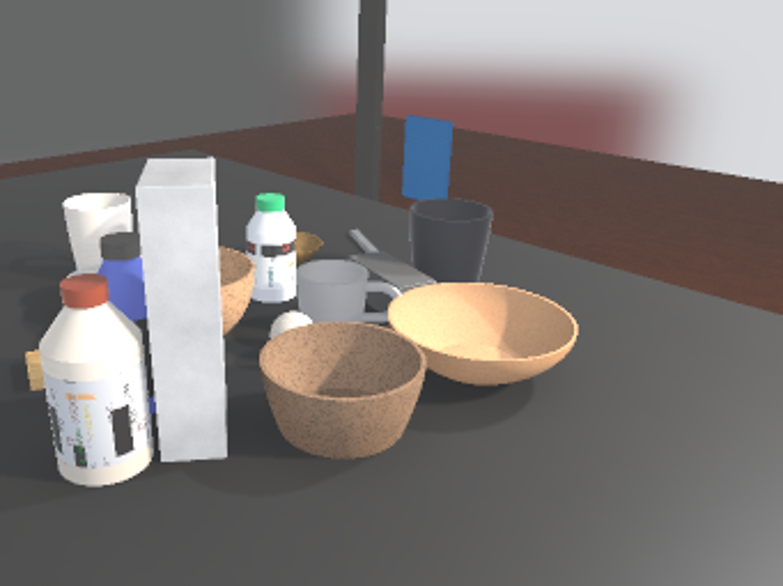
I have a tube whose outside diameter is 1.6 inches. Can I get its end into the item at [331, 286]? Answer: Yes.
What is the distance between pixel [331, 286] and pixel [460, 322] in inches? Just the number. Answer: 5.2
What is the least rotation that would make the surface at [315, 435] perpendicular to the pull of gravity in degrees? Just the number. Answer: 74
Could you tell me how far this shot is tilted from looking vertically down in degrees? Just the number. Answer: 67
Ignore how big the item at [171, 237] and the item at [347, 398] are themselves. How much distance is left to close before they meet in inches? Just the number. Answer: 1.1
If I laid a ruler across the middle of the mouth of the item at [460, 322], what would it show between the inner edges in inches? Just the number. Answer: 6.3
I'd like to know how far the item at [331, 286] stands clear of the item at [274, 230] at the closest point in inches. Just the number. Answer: 1.8
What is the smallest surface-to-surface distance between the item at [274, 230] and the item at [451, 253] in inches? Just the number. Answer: 5.0
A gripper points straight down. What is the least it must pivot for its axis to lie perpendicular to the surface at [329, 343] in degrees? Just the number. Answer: 79
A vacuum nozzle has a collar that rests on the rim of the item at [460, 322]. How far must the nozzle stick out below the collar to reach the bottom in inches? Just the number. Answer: 1.8
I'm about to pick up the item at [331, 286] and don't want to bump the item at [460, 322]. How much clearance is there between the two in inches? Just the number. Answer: 0.4
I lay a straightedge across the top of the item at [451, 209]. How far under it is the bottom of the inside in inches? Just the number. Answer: 3.8
